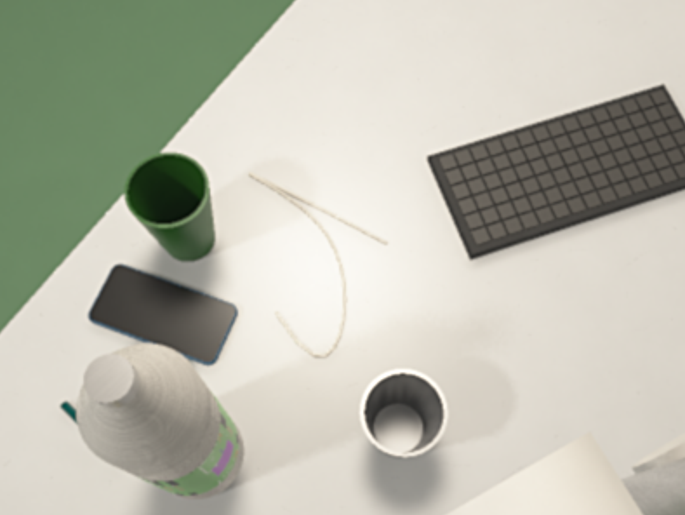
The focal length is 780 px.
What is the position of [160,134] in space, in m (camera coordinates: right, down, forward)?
(-0.378, -0.255, 1.649)

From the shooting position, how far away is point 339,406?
781mm

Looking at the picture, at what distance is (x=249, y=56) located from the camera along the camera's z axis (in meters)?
0.941

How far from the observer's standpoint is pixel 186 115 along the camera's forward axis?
65.61 inches

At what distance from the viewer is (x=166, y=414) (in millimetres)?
517

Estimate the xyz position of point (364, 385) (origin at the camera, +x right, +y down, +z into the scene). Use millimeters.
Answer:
(22, 130, 789)

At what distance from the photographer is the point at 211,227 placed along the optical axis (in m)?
0.801

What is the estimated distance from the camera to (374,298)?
2.704 ft

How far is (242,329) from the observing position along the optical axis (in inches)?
31.97

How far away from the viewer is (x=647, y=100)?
2.944 feet
